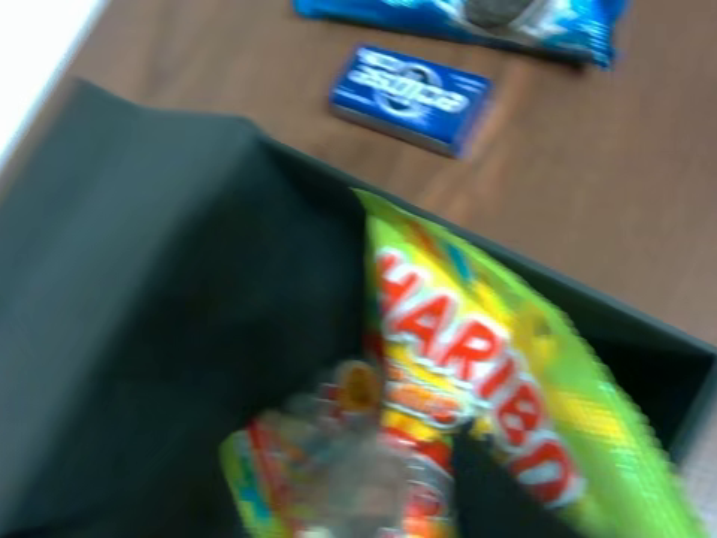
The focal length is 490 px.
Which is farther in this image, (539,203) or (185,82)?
(185,82)

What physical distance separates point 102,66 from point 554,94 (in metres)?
0.322

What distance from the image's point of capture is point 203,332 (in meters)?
0.206

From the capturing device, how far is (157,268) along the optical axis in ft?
0.652

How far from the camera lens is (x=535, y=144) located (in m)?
0.248

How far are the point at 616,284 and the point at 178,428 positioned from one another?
20.3 centimetres

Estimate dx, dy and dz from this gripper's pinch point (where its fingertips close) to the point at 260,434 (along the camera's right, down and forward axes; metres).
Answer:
(-0.039, 0.043, 0.127)

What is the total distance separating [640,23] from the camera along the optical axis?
0.252m

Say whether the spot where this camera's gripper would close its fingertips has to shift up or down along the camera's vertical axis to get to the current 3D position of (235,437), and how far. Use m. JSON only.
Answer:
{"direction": "down", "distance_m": 0.045}

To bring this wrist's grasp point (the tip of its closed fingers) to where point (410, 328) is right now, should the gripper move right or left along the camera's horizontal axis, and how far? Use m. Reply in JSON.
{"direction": "right", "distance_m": 0.021}

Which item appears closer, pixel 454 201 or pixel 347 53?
pixel 454 201

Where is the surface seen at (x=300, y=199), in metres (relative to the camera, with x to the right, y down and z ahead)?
(-0.026, -0.031, 0.213)

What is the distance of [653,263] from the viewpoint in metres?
0.219

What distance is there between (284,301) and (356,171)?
0.298 feet

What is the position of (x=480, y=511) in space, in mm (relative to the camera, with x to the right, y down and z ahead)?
(18, 37, 74)

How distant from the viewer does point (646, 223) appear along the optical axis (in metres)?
0.224

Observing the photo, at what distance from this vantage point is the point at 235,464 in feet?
0.720

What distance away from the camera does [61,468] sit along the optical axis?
0.181 meters

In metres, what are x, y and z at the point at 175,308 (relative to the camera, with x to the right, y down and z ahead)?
(-0.075, 0.016, 0.196)

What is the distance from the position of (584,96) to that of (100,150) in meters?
0.308

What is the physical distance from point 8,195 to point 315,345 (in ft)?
0.932

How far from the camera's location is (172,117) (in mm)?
314

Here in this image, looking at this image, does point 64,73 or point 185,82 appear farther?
point 64,73

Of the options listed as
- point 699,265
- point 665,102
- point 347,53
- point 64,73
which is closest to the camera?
point 699,265

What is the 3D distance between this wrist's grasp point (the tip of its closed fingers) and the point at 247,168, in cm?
13.2

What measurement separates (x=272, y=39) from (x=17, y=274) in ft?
0.779

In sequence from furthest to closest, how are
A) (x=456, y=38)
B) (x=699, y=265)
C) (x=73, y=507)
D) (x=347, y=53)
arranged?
(x=347, y=53) → (x=456, y=38) → (x=699, y=265) → (x=73, y=507)
